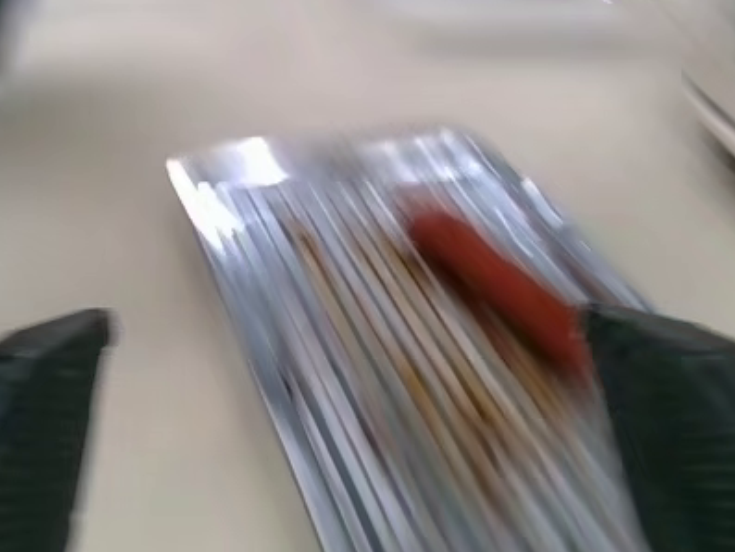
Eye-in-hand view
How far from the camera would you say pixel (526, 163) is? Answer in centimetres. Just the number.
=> 32.8
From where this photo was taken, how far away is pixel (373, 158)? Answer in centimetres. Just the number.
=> 30.8
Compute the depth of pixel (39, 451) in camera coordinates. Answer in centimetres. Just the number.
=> 7.2
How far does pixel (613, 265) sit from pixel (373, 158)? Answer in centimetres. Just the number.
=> 10.5
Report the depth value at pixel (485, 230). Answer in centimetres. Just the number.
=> 28.4
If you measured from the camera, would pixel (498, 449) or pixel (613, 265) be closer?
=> pixel (498, 449)
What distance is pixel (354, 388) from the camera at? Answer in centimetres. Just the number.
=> 22.2
